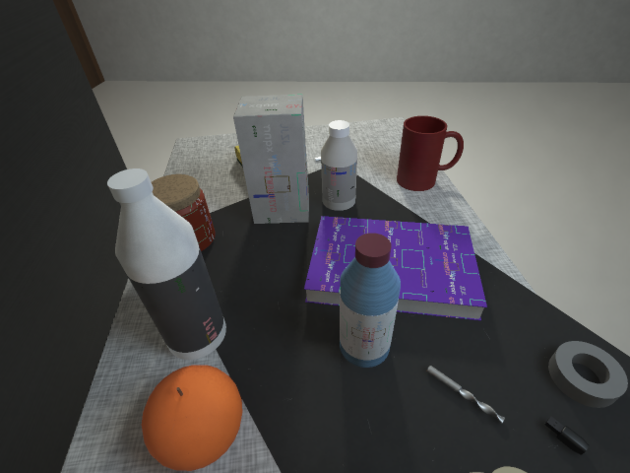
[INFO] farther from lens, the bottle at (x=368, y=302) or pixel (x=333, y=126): pixel (x=333, y=126)
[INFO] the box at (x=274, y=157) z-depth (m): 0.495
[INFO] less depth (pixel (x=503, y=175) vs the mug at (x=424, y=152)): mug at (x=424, y=152)
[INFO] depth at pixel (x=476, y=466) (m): 0.313
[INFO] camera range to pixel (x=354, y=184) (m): 0.575
